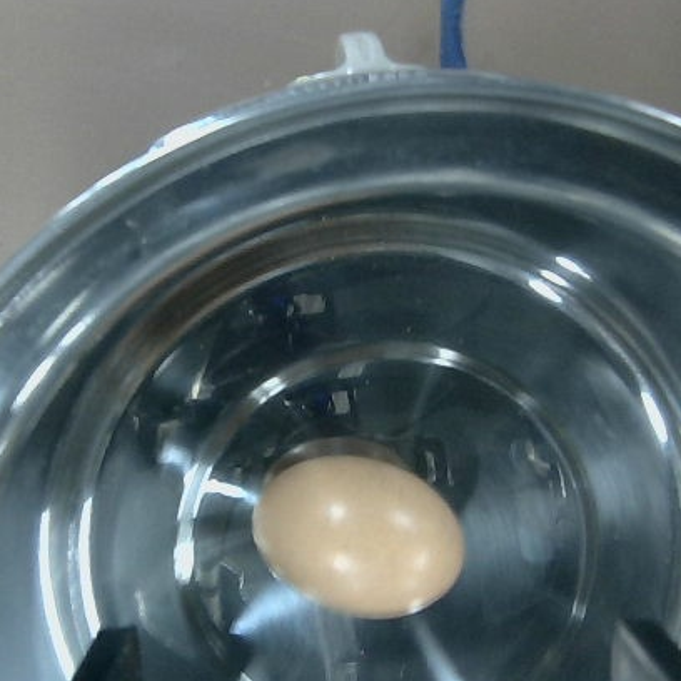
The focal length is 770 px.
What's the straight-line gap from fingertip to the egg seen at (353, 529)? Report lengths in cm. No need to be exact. 5 cm
